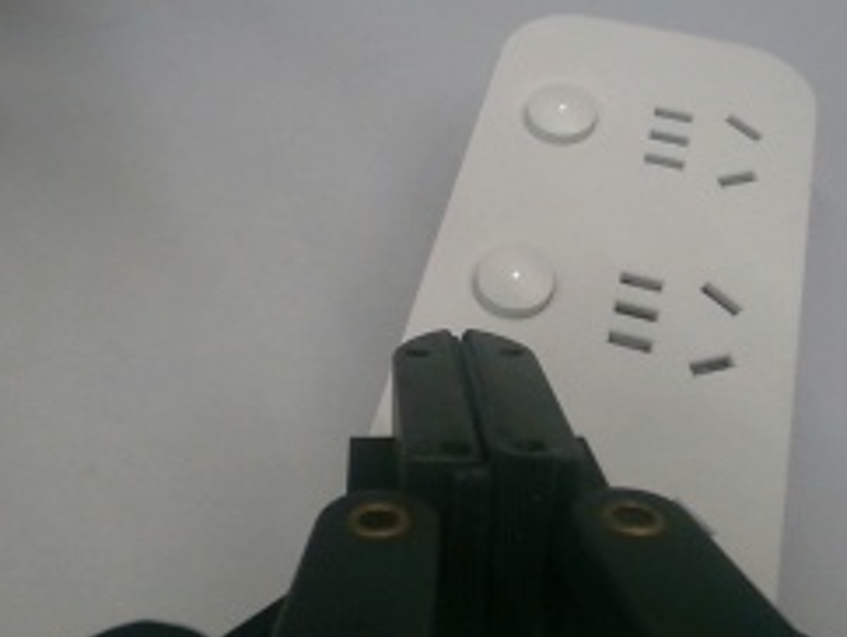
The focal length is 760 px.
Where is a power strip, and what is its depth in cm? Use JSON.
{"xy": [617, 253], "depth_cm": 14.4}
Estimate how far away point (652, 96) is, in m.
0.161
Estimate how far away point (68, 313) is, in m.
0.180
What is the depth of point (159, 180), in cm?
19.8
